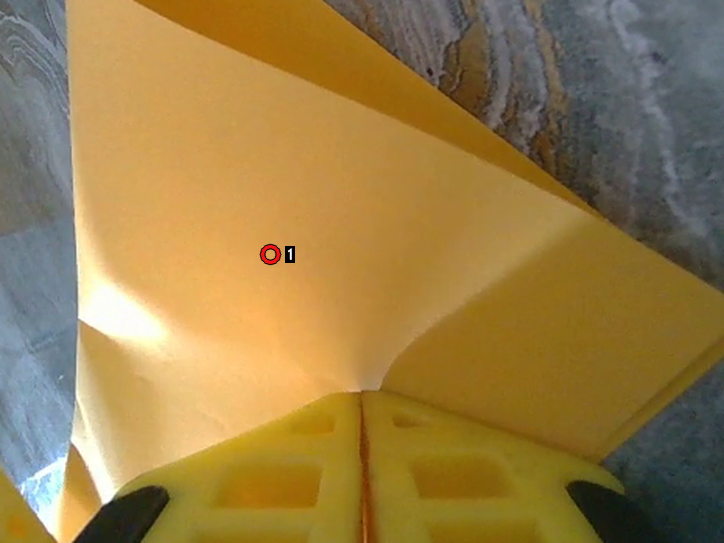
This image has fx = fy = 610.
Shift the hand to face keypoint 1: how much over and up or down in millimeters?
left by 15; up by 24
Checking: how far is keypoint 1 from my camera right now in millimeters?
92
